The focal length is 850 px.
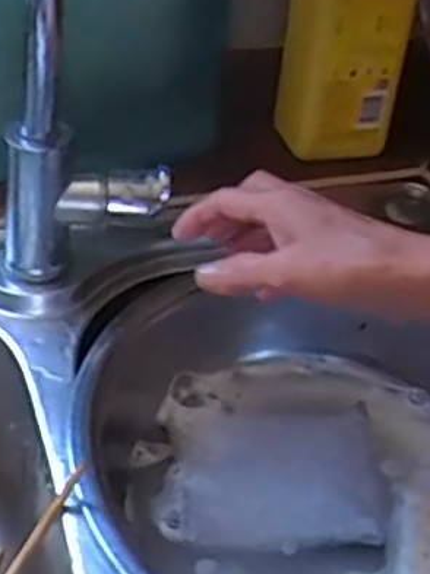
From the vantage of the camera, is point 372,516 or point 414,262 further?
point 372,516

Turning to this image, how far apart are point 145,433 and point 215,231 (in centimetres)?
19.3

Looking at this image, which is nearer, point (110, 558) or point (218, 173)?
point (110, 558)

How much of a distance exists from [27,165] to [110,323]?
0.118 meters

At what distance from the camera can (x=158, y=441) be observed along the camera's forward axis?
60.2cm

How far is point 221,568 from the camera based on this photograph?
1.738ft

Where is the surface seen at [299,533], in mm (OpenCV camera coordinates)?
(51, 150, 554)

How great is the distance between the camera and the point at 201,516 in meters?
0.556

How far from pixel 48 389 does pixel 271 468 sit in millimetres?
161

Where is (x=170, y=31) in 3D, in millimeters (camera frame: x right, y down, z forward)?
(-35, -202, 652)

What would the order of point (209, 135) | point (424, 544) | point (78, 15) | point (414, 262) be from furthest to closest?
1. point (209, 135)
2. point (78, 15)
3. point (424, 544)
4. point (414, 262)

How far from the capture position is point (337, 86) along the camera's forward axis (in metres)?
0.676

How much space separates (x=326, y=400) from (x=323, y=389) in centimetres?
1.0

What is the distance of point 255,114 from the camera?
2.311 feet

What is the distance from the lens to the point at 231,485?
57.6 centimetres

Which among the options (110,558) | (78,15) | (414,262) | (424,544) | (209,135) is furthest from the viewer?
(209,135)

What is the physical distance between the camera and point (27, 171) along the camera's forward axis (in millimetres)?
534

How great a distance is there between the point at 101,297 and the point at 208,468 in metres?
0.134

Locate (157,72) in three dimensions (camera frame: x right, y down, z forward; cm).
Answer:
(-4.6, -17.0, 65.6)

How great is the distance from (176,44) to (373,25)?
0.155 meters

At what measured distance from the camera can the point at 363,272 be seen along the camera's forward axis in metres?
0.396

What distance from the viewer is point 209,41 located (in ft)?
2.213

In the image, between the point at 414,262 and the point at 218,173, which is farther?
the point at 218,173
